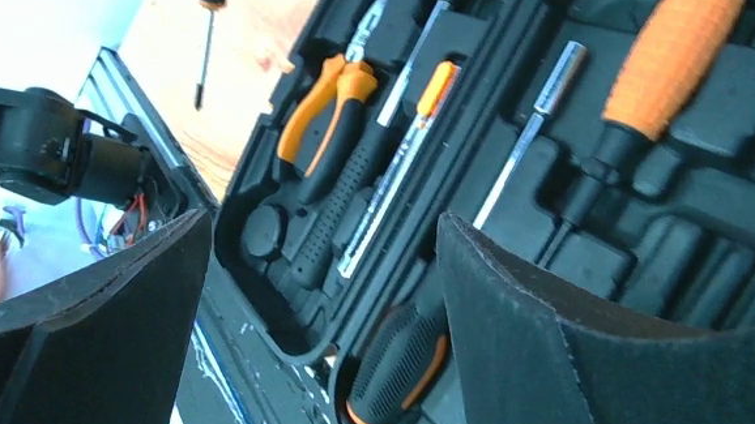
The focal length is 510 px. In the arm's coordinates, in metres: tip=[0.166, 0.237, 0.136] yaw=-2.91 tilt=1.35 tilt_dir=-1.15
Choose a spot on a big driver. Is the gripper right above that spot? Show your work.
Big driver: pixel (674, 45)
Where the gripper would land: (483, 274)
Error right in the picture ≈ 0.091 m
Error up in the picture ≈ 0.070 m
Picture right, in the arm's axes = (cos(yaw), sin(yaw)) = (cos(-2.91), sin(-2.91)) = (-0.973, -0.230)
Picture up, in the arm's axes = (-sin(yaw), cos(yaw)) = (0.230, -0.973)
Move = error right × picture right + error up × picture up = 0.091 × (-0.973, -0.230) + 0.070 × (0.230, -0.973) = (-0.072, -0.089) m
New position = tip + move = (0.166, 0.237) + (-0.072, -0.089) = (0.094, 0.148) m
Length of the move = √((-0.072)² + (-0.089)²) = 0.114 m
Lined up (within 0.02 m)? 0.114 ≥ 0.02, so no
